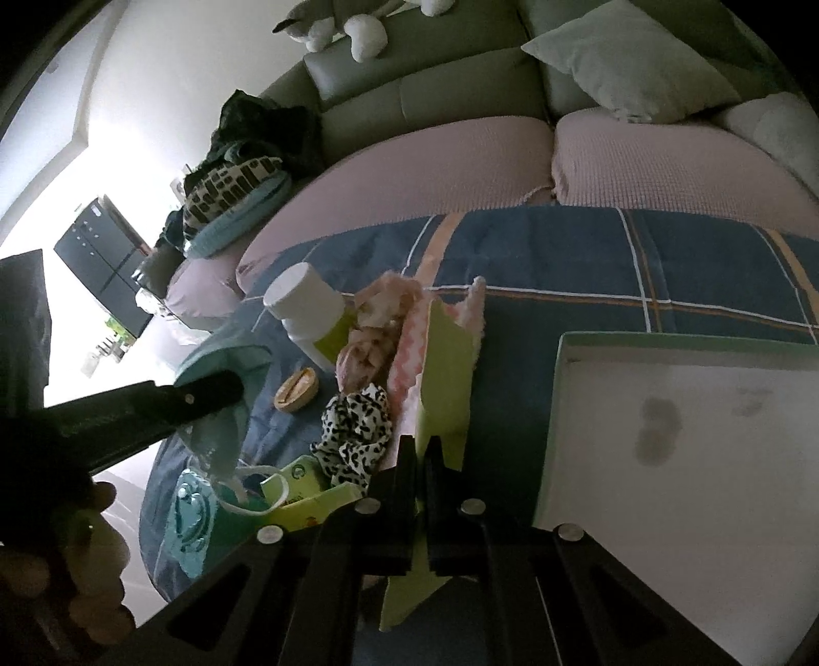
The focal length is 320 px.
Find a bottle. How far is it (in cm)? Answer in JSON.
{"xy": [317, 320], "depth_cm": 24.0}
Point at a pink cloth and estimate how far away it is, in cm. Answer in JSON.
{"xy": [485, 163], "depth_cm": 44.9}
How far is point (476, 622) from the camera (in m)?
0.13
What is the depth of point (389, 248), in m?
0.37
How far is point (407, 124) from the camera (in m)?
0.73
